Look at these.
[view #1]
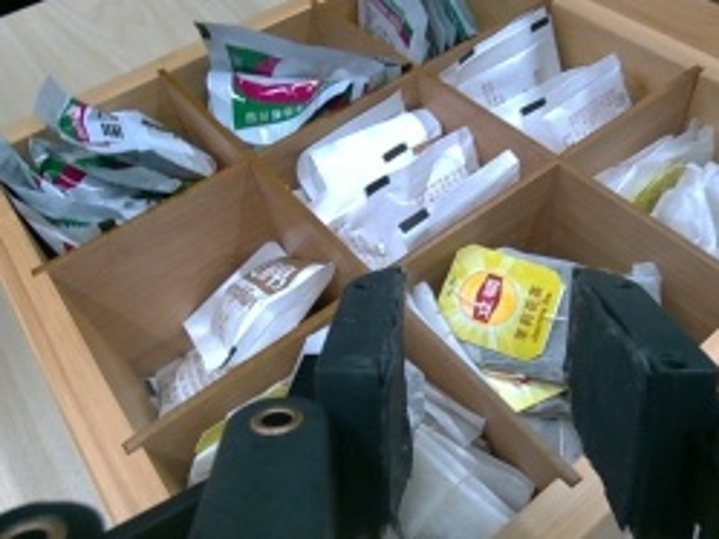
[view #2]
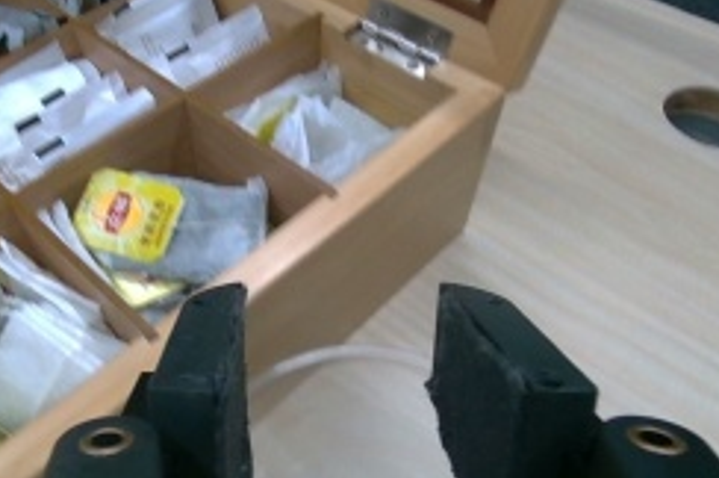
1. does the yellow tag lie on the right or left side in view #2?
Left.
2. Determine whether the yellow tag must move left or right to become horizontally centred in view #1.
Left.
